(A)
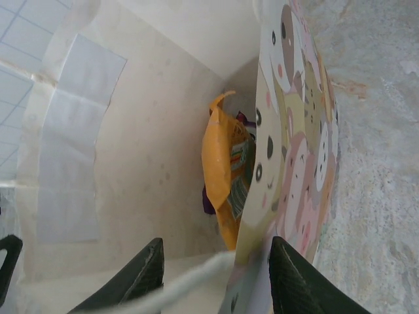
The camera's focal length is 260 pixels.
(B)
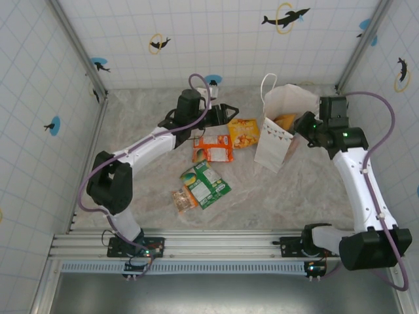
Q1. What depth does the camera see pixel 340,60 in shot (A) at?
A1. 0.324 m

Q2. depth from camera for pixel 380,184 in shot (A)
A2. 0.281 m

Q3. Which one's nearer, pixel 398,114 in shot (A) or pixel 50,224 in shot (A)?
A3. pixel 50,224 in shot (A)

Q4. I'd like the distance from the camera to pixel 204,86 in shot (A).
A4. 0.263 m

